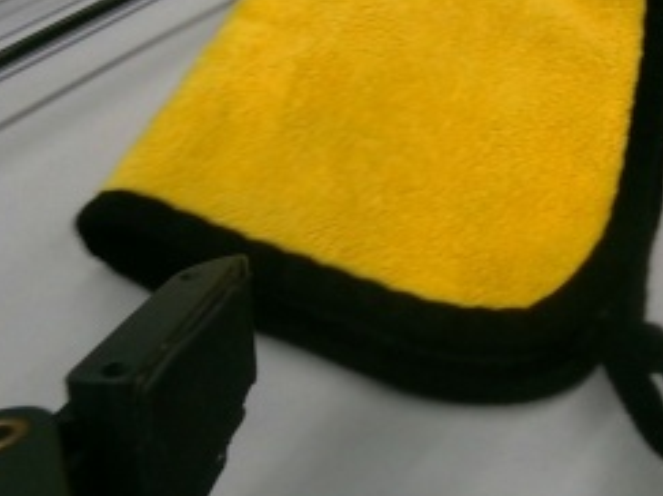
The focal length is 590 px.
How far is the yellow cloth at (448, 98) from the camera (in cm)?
18.3
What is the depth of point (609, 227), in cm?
15.7
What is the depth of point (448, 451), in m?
0.15
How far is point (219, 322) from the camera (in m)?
0.08
